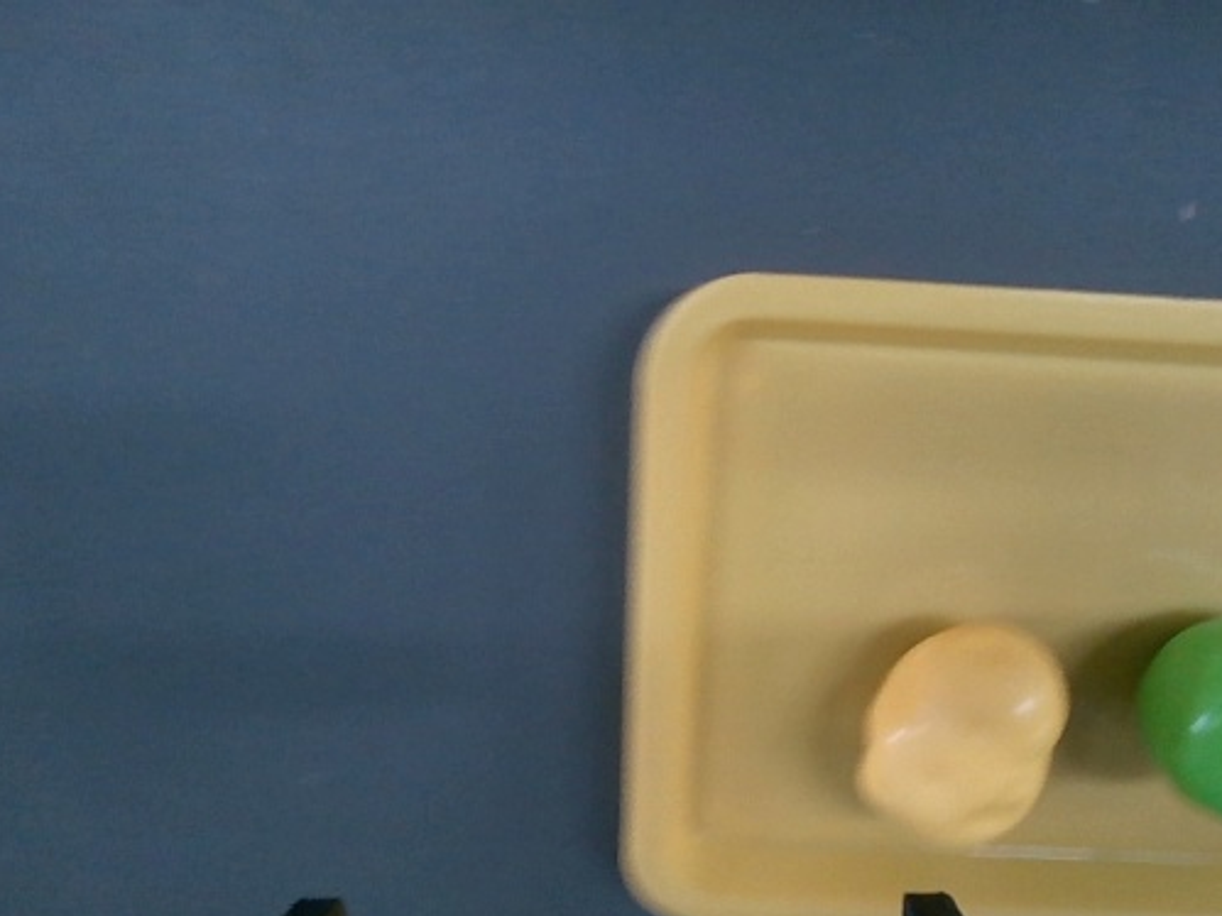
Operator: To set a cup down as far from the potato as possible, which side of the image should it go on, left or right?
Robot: left
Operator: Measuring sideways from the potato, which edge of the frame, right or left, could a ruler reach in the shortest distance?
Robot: right
